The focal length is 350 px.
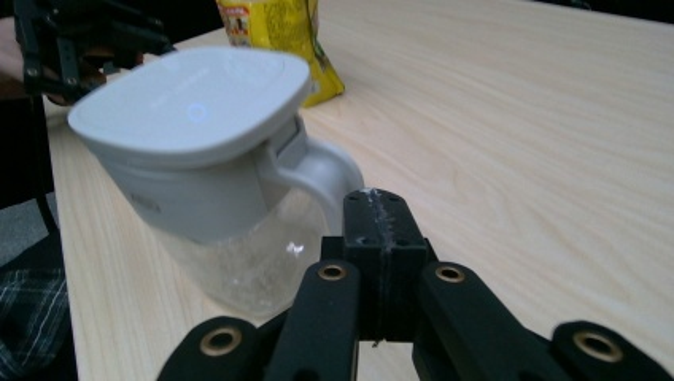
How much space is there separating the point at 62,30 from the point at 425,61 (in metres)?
0.328

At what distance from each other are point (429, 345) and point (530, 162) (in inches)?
8.59

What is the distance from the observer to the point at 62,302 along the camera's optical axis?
11.94 inches

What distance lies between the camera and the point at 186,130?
11.0 centimetres

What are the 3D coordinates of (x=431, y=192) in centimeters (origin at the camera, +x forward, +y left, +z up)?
(23.4, -6.4, -0.2)

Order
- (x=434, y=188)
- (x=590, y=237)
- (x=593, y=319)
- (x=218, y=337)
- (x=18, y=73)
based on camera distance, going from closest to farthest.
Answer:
(x=218, y=337), (x=593, y=319), (x=590, y=237), (x=434, y=188), (x=18, y=73)

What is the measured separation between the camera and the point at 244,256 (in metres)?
0.157

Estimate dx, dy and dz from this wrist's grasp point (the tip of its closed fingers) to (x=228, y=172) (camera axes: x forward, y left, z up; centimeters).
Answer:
(0.6, 4.6, 1.3)

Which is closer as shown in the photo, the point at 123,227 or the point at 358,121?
the point at 123,227

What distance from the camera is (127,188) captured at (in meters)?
0.127

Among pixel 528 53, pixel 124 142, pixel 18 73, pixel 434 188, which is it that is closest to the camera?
pixel 124 142

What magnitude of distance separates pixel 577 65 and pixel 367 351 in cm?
34.2

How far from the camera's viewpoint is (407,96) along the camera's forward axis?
331mm

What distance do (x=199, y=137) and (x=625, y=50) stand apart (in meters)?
0.429

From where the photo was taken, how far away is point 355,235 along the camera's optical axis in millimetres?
82

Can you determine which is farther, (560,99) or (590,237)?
(560,99)

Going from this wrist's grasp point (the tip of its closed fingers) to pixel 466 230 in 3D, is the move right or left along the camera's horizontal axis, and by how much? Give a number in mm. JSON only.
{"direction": "right", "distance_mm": 70}

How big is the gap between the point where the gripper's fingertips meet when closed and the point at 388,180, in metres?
0.140

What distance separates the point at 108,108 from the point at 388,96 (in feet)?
0.839

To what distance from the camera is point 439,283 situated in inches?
2.66

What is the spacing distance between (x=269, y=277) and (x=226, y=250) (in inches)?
1.30

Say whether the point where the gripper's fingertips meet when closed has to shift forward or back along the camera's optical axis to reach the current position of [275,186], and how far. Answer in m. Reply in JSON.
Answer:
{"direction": "forward", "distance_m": 0.024}

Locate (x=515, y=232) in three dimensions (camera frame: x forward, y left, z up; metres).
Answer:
(0.203, -0.106, -0.025)

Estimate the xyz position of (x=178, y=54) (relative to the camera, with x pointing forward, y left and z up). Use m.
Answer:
(0.156, 0.072, 0.062)

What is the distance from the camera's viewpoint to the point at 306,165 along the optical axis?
5.26 inches

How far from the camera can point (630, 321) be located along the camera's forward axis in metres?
0.160
